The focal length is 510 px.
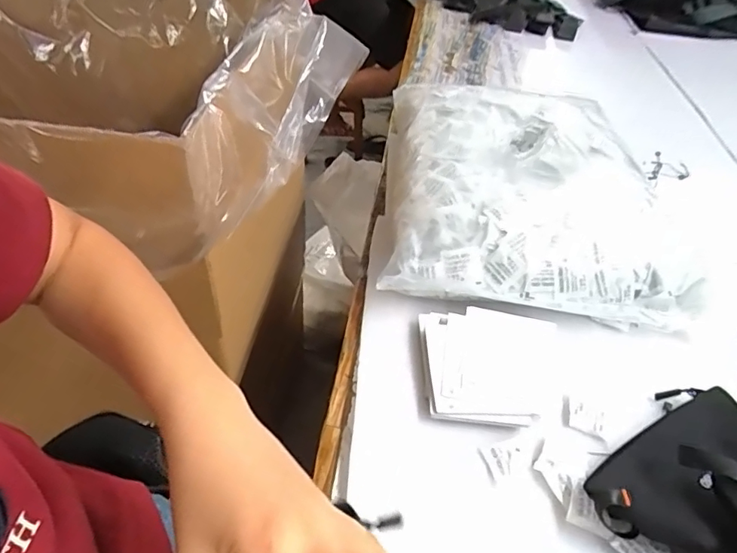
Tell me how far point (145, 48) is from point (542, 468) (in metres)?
0.810

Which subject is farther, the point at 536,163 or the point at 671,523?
the point at 536,163

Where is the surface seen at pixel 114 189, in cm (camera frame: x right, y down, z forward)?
(-21.8, -7.5, 43.9)

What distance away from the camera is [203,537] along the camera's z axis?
0.753 feet

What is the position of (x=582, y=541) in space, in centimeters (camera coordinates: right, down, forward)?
(16.7, 20.7, 39.9)

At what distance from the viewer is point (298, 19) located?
69.1 centimetres

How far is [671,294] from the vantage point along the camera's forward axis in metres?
0.556

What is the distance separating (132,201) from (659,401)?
1.749ft

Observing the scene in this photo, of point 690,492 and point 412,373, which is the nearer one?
point 690,492

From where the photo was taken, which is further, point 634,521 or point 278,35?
point 278,35

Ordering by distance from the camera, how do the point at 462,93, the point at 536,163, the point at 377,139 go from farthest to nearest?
1. the point at 377,139
2. the point at 462,93
3. the point at 536,163

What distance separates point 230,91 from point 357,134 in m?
1.778

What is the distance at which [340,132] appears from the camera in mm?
2244

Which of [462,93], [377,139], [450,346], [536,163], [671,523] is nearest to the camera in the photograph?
[671,523]

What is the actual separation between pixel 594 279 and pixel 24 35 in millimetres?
888

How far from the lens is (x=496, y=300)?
1.797ft

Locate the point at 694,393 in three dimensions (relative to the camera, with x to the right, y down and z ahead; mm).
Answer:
(321, 115, 503)

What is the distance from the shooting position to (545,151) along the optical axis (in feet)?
2.130

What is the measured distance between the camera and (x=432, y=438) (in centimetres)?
45.9

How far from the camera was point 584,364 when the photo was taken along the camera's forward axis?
0.521 metres

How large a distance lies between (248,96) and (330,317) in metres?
0.927

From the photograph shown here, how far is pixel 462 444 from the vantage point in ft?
1.488

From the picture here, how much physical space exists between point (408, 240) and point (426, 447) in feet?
0.716
